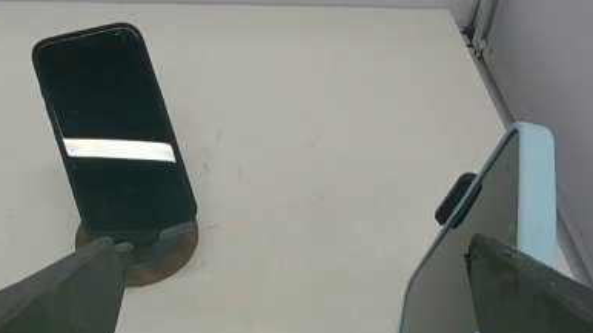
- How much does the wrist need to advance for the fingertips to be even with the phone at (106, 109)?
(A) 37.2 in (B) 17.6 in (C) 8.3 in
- (C) 8.3 in
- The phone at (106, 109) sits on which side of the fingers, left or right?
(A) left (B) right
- (A) left
